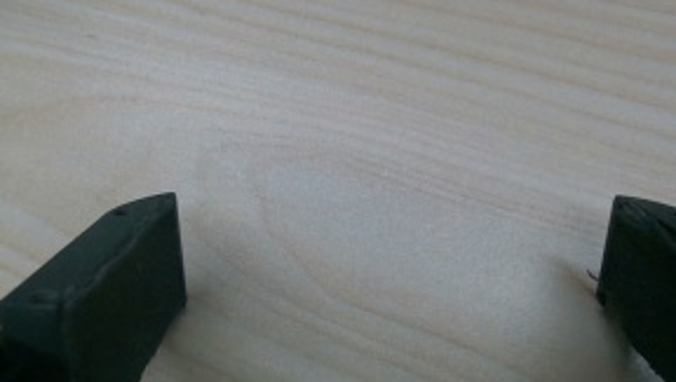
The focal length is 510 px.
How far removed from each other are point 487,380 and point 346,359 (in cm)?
2.6

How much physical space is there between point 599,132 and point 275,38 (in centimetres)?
8.4

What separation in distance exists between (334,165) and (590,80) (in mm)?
68

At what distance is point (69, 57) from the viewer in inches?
5.21

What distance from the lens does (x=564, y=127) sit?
0.120 m

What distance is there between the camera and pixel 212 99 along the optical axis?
0.125 meters

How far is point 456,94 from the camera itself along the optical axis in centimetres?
12.5

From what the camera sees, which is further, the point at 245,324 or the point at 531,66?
the point at 531,66

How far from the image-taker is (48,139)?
0.395ft

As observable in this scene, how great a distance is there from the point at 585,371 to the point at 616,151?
0.052m

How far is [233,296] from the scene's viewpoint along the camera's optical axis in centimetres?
10.2

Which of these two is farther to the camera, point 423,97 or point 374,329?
point 423,97

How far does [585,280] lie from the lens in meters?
0.102

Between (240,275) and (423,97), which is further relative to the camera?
(423,97)

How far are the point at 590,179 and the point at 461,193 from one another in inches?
1.17

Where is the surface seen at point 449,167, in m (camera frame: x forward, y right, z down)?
(0.115, 0.025, -0.005)

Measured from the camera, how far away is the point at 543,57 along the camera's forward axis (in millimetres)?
130

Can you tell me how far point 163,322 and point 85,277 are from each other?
22 millimetres

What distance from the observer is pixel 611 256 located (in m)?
0.085

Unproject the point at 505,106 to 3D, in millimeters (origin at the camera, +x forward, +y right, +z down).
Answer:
(123, 41, -20)

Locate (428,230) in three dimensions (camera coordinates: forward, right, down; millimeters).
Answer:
(108, 19, 8)
